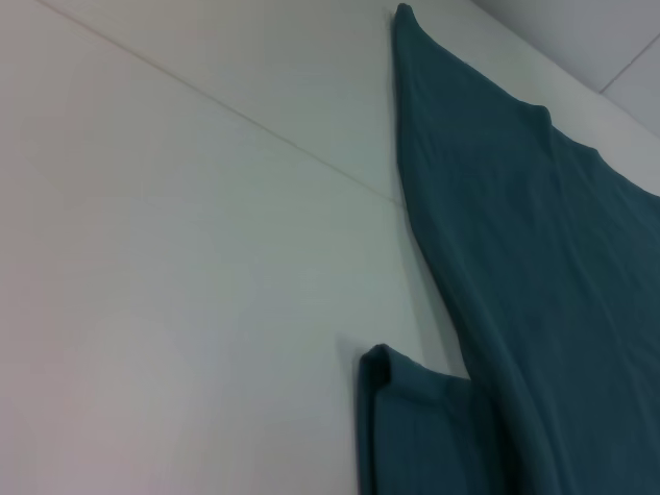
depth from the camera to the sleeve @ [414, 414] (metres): 0.253
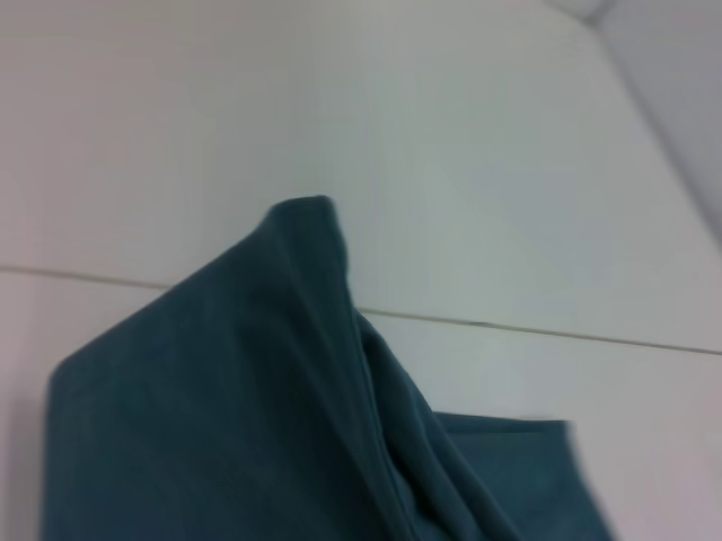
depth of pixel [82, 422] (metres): 0.313
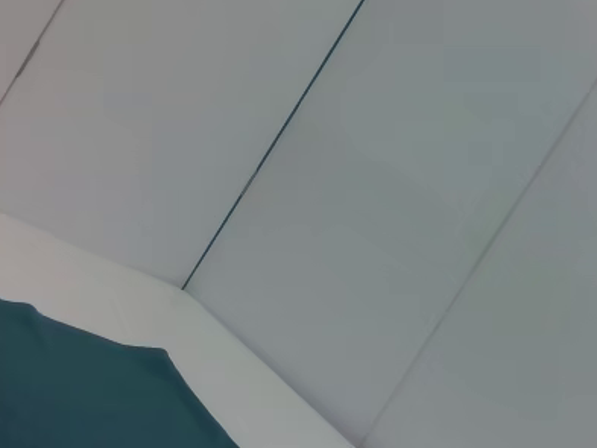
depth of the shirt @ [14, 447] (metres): 0.572
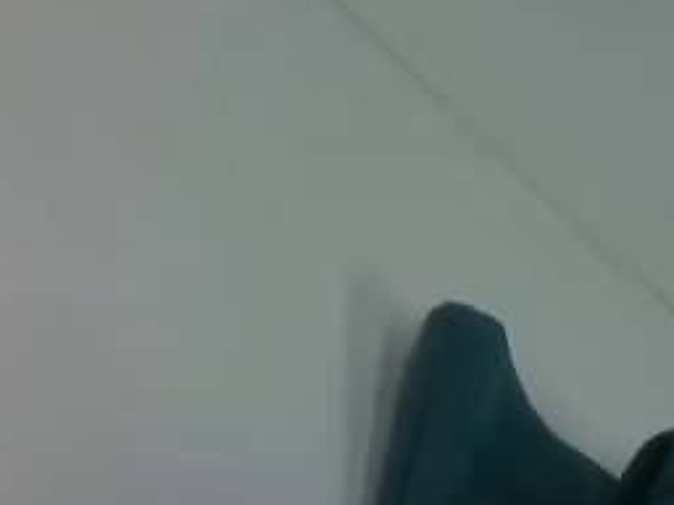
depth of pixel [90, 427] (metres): 0.218
